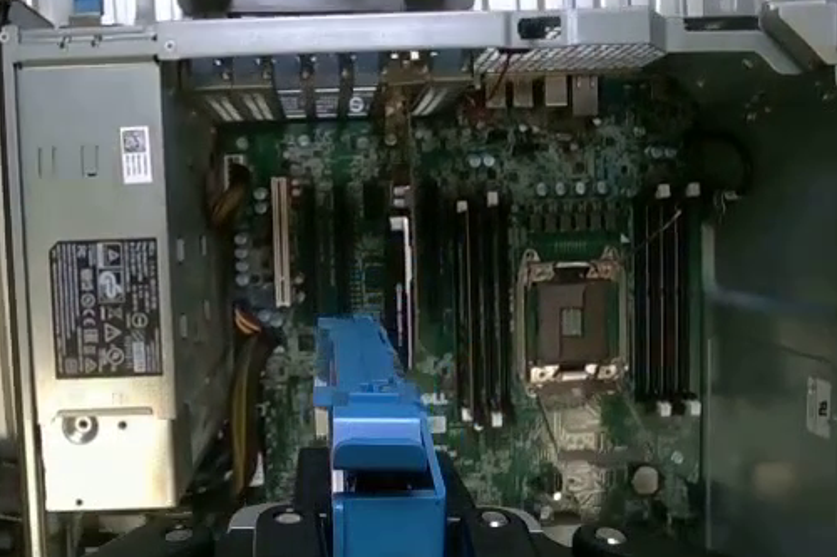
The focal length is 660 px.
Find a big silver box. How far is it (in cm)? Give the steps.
Position in the image: (123, 439)
Edges: (105, 40), (132, 509)
Apparent size = √((132 - 105)² + (509 - 40)²) = 470 px
Actual size ≈ 21.8 cm
Distance = focal length × actual size / apparent size = 660 × 21.8 / 470 = 30.6 cm
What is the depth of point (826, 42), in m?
0.30
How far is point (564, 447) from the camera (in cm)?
46.0
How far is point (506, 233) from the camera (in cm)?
44.6
